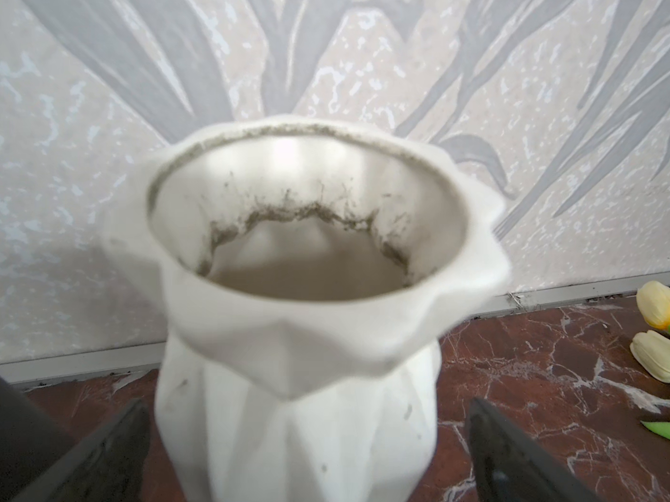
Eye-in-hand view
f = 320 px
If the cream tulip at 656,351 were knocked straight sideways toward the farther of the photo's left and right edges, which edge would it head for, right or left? left
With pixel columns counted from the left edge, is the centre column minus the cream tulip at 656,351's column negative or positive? negative
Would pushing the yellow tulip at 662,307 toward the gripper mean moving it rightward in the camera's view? no
